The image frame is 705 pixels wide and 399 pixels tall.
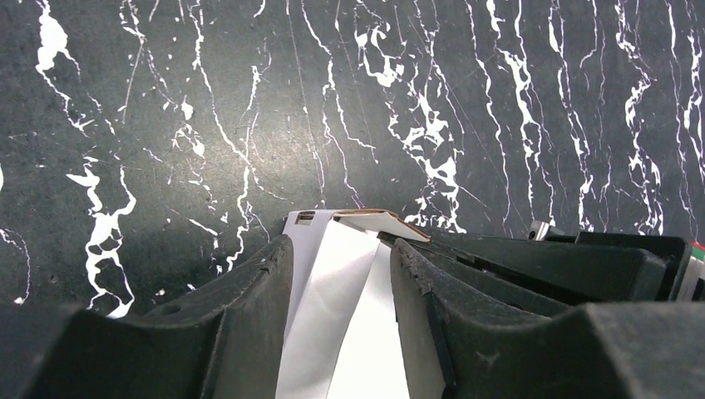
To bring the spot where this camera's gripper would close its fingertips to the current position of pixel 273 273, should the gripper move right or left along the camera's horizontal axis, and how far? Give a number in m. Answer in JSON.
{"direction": "left", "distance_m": 0.019}

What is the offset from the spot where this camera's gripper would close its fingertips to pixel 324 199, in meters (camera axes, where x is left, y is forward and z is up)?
(0.011, 0.083, 0.020)

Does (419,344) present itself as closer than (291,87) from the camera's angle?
Yes

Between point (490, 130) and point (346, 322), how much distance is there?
0.696ft

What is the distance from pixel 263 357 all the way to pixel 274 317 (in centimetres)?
1.6

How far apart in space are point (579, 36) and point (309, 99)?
280mm

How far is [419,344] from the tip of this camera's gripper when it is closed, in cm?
6.6

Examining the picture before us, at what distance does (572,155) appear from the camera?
32.9cm

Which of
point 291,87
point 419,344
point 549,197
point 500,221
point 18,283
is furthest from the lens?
point 549,197

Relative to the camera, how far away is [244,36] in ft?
0.701

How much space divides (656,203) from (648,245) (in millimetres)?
319

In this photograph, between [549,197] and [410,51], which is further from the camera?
[549,197]

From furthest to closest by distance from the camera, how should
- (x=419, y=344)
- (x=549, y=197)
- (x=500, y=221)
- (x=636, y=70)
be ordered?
(x=636, y=70) → (x=549, y=197) → (x=500, y=221) → (x=419, y=344)

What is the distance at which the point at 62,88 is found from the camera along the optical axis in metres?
0.178

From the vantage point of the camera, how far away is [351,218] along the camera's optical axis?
158 mm

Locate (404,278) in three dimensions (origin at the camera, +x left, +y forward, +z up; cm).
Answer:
(-1.8, 11.4, -2.4)

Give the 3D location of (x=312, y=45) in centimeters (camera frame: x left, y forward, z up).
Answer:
(2.2, 23.1, 10.1)

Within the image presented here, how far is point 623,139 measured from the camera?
14.17 inches

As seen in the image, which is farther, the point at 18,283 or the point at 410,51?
the point at 410,51

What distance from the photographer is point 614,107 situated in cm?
35.5

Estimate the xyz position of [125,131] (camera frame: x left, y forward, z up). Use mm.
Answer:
(117, 189, 38)

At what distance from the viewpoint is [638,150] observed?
37.0 centimetres

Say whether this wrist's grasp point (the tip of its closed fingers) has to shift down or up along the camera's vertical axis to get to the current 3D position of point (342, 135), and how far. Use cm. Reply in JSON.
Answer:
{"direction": "up", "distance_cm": 6.2}

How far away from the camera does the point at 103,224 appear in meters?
0.184

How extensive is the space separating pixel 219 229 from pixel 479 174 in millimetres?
197

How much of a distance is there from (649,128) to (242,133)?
16.59 inches

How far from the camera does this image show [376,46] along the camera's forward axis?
0.249 metres
